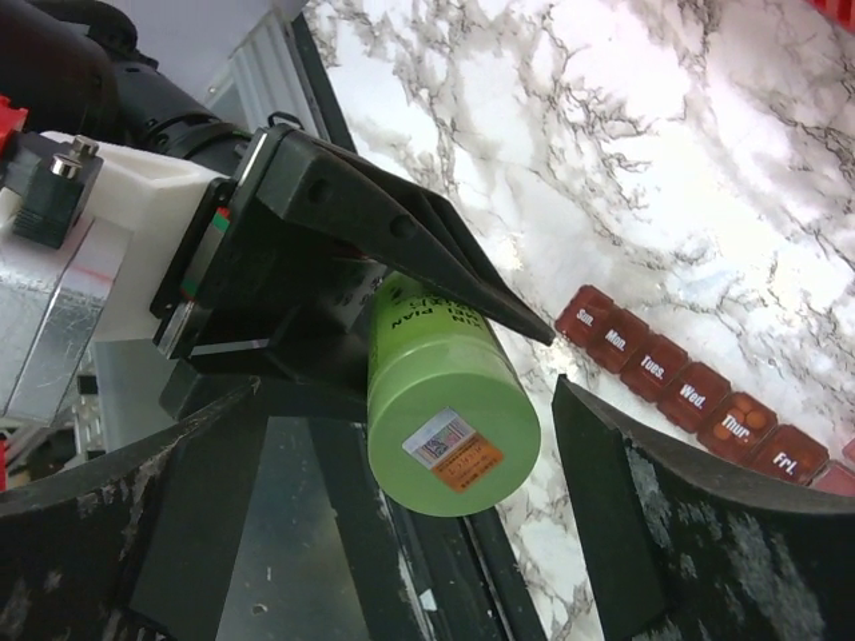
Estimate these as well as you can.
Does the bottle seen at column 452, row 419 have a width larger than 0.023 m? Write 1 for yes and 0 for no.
1

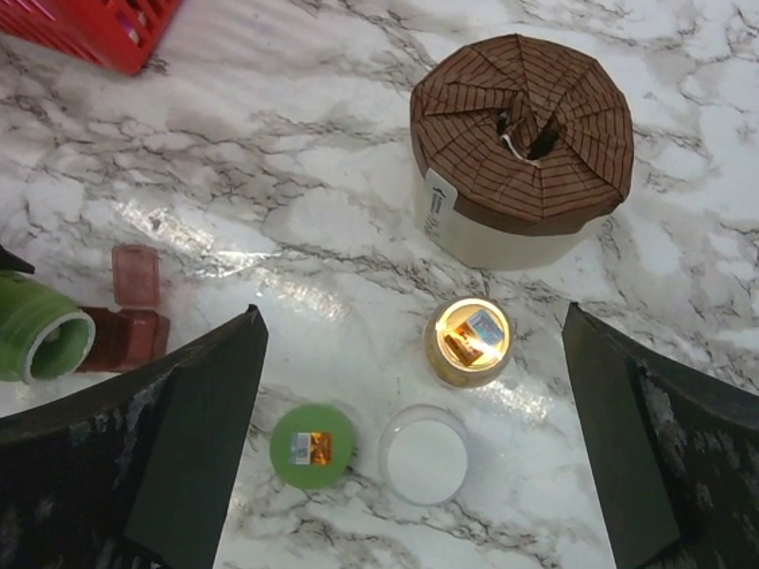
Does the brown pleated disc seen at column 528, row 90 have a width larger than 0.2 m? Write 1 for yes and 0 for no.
0

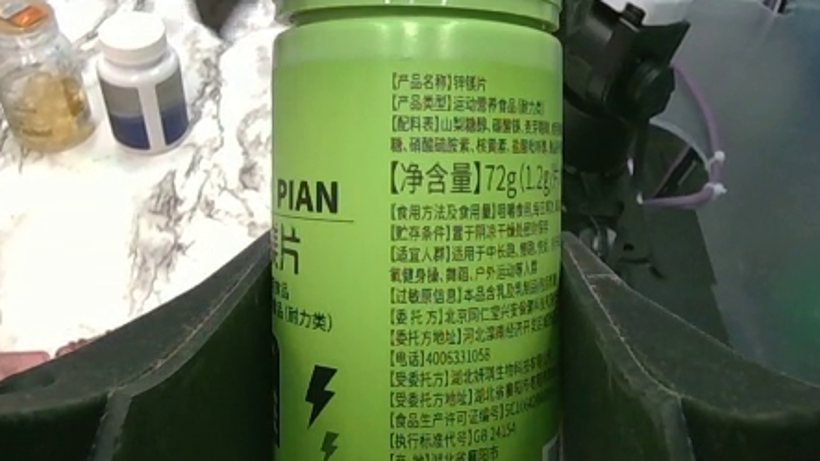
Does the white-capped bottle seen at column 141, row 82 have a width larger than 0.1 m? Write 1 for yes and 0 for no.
0

